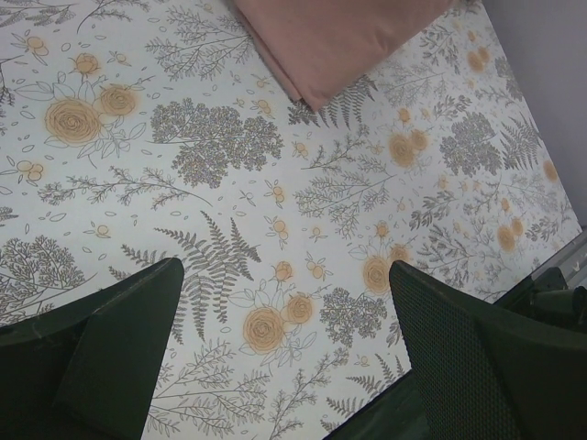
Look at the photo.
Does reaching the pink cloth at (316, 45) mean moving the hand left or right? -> right
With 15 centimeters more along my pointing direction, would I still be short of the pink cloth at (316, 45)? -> yes
